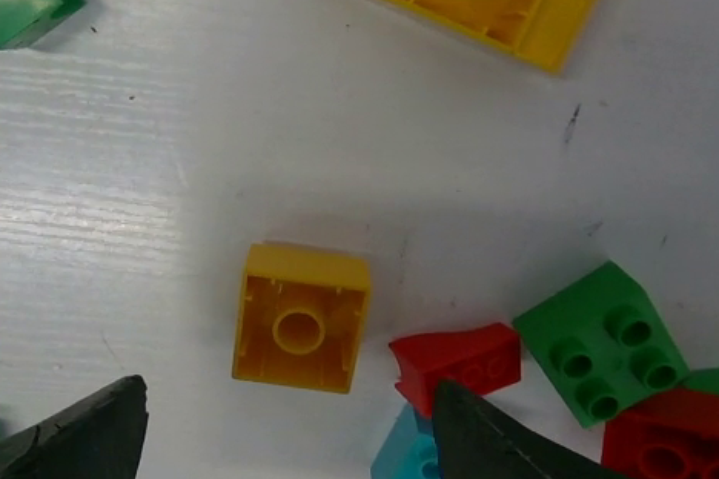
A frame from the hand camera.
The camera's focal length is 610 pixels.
**How far is the green brick at pixel [598, 340] located from the yellow lego at pixel [304, 297] (millimeters)?**
77 millimetres

**Grasp planning: width of the green brick at pixel [598, 340] (millimeters)?**
31 millimetres

**How wide is the yellow lego at pixel [304, 297] from the gripper's point of view (millimeters)?**
31 millimetres

